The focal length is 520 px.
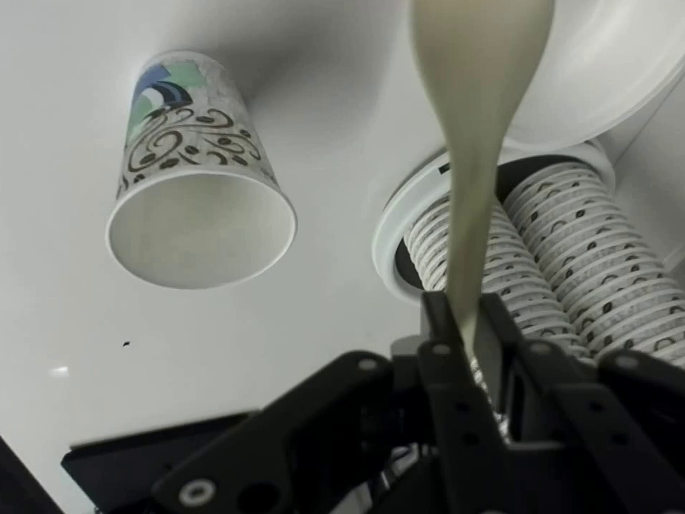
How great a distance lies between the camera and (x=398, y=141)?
391 millimetres

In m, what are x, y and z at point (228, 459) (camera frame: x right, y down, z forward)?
(-0.019, 0.035, 0.091)

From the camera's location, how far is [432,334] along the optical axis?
0.140 meters

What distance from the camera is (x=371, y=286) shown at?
0.542 m

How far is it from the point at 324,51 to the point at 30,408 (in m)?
0.484

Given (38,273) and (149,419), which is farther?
(149,419)

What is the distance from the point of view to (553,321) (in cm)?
34.9

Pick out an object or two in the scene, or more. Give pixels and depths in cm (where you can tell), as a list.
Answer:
- spoon (477, 142)
- white bowl (614, 71): 34.7 cm

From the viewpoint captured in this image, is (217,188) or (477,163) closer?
(477,163)

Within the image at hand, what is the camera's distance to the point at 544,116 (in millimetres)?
358

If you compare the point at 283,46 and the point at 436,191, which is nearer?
the point at 283,46

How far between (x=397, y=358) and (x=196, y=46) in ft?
0.791

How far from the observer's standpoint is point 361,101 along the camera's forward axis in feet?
1.164

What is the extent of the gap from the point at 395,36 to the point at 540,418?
0.902 ft

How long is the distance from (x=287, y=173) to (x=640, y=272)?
262mm

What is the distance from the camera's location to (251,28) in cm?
29.9

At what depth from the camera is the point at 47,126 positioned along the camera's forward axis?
12.46 inches

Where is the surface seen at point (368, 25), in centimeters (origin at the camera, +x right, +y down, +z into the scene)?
(1.6, -13.8, 31.3)
